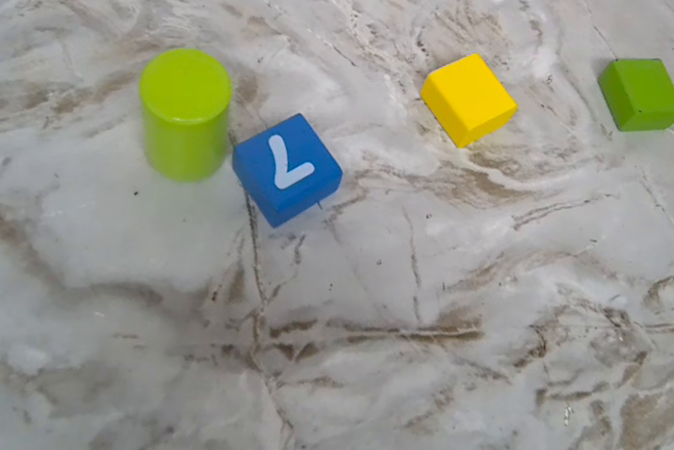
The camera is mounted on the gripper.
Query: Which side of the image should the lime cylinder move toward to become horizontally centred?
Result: right
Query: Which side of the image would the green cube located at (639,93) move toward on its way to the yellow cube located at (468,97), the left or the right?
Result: left
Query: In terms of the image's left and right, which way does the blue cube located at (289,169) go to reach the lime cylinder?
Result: left
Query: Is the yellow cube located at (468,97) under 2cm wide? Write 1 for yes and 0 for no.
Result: 0
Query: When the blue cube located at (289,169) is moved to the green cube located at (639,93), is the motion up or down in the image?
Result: up
